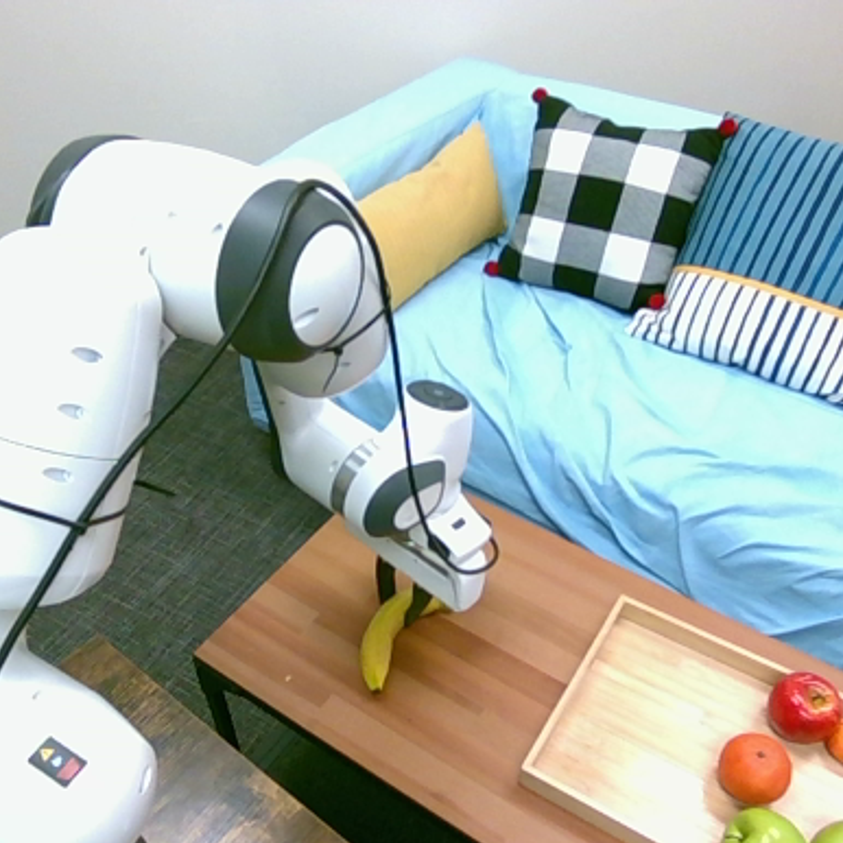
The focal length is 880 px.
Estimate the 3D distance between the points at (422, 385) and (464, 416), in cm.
5.7
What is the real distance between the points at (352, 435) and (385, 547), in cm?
21.8
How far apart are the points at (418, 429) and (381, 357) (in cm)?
22.7
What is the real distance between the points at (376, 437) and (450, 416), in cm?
8.0
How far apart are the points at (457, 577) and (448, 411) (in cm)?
20.5
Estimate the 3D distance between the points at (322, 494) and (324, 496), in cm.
0.3
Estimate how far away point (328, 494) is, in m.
0.906
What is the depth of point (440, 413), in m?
0.899
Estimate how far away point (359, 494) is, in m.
0.882
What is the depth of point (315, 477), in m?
0.907
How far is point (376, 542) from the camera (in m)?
1.092
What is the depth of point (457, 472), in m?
0.957
